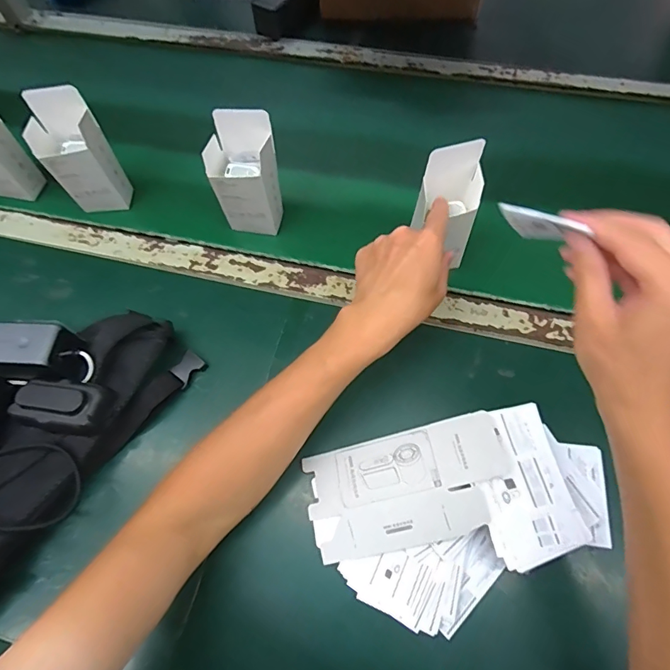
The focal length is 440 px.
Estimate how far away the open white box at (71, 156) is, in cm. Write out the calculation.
Edge pixels: (36, 88), (107, 210)
Actual size ≈ 18.0 cm
Apparent size = √((107 - 36)² + (210 - 88)²) = 141 px
Depth = focal length × actual size / apparent size = 440 × 18.0 / 141 = 56.2 cm
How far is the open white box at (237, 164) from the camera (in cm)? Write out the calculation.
Edge pixels: (232, 109), (249, 232)
Actual size ≈ 15.0 cm
Apparent size = √((249 - 232)² + (232 - 109)²) = 124 px
Depth = focal length × actual size / apparent size = 440 × 15.0 / 124 = 53.2 cm
